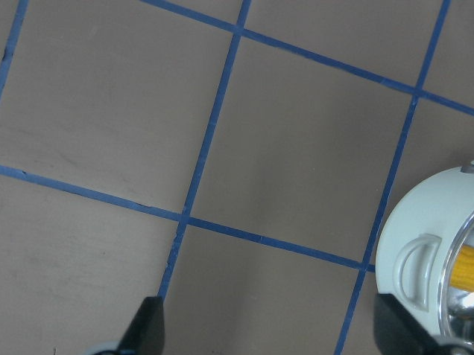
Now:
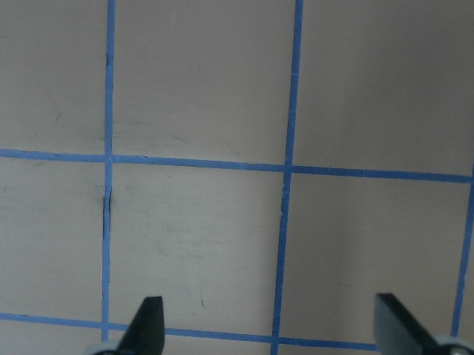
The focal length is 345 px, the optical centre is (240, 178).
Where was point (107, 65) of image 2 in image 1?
[4, 59]
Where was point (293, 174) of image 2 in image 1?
[188, 226]
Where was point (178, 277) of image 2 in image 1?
[31, 317]
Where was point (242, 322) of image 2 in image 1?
out of view
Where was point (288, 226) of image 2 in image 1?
[170, 280]
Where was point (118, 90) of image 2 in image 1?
[10, 90]
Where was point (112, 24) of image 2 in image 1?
[22, 17]
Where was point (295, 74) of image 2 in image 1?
[212, 123]
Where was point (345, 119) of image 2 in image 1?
[253, 181]
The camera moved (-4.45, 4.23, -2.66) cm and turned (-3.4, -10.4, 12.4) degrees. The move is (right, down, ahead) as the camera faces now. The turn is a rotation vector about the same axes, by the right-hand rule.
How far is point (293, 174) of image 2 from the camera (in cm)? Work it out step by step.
Match in image 1: (188, 226)
Lens distortion: small
Without the rotation = (188, 226) rotated by (3.4, 10.4, -12.4) degrees = (260, 208)
Parallax in y = 208 - 174 = 34 px
Pixels from centre = 208 - 178 = 30 px
Depth = (focal length · move down - pixels from centre · move ahead) / parallax = (345 · 4.23 - 30 · (-2.66)) / 34 = (1459.35 - (-79.8)) / 34 = 1539.15 / 34 = 45.3 cm
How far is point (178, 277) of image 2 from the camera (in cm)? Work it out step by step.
Match in image 1: (31, 317)
Lens distortion: small
Without the rotation = (31, 317) rotated by (3.4, 10.4, -12.4) degrees = (140, 315)
Parallax in x = 140 - 178 = -38 px
Pixels from centre = 140 - 240 = -100 px
Depth = (focal length · move right - pixels from centre · move ahead) / parallax = (345 · (-4.45) - (-100) · (-2.66)) / (-38) = (-1535.25 - 266) / (-38) = -1801.25 / (-38) = 47.4 cm
